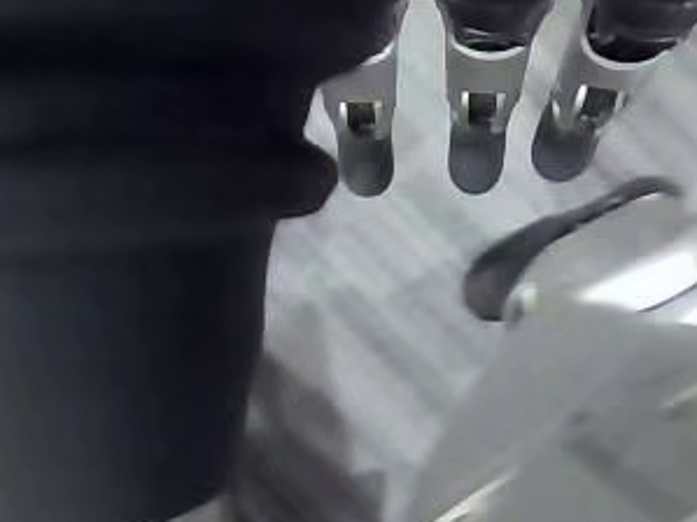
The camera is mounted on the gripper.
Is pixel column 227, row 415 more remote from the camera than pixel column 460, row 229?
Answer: No.
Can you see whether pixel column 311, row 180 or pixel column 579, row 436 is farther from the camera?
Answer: My answer is pixel column 579, row 436.
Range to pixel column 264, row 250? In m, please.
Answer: 0.068 m or so.
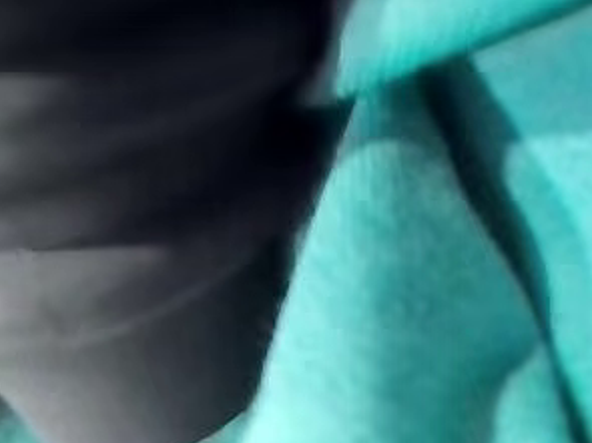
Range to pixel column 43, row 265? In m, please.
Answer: 0.087 m or so.
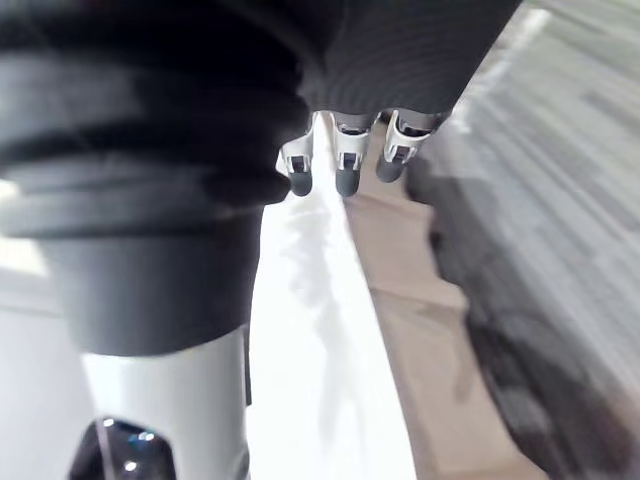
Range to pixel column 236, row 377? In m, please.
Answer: 0.068 m or so.
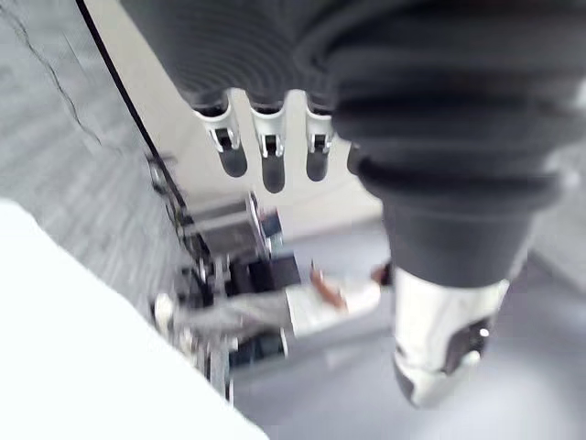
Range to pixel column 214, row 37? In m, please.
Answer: 0.062 m or so.
